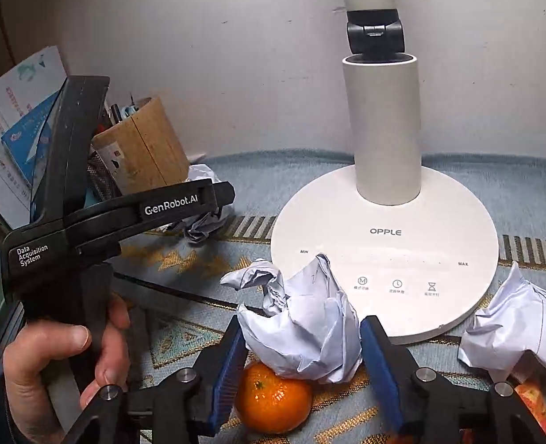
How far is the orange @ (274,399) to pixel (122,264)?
about 23.0 centimetres
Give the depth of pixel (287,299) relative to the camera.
about 10.4 centimetres
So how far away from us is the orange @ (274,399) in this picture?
about 9.8 centimetres
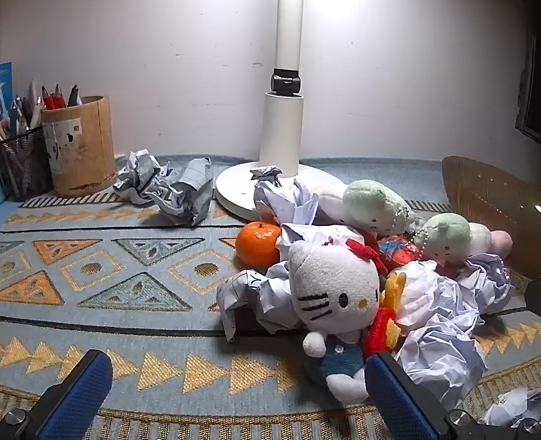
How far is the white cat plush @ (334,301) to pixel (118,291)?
about 15.8 centimetres
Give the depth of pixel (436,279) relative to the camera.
about 17.4 centimetres
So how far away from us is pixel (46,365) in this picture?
about 13.4 centimetres
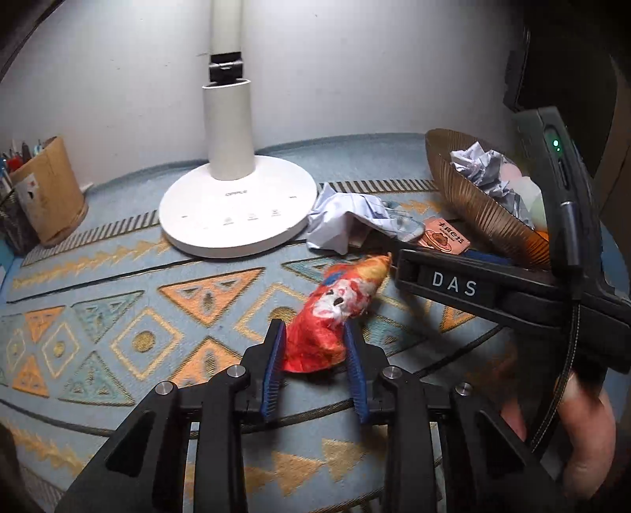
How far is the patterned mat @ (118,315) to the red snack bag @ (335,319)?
about 16.2 centimetres
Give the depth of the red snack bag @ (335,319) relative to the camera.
about 11.7 centimetres
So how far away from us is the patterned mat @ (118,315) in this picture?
about 13.9 centimetres
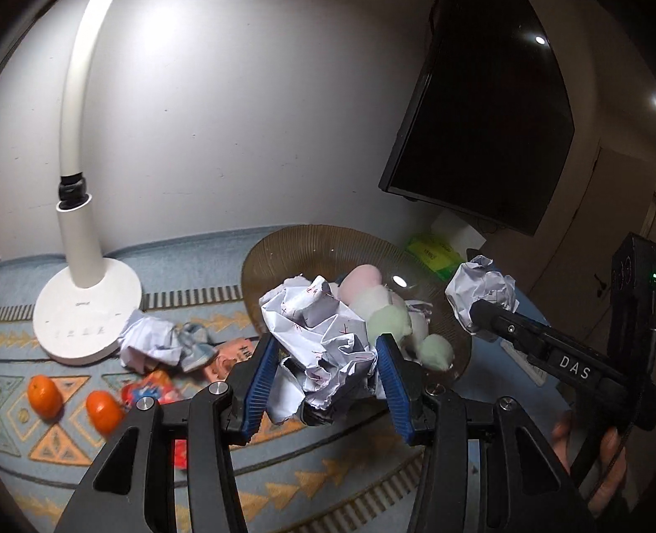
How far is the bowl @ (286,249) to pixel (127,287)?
about 20.8 centimetres
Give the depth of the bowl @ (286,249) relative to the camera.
about 32.7 centimetres
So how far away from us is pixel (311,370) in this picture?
about 10.4 centimetres
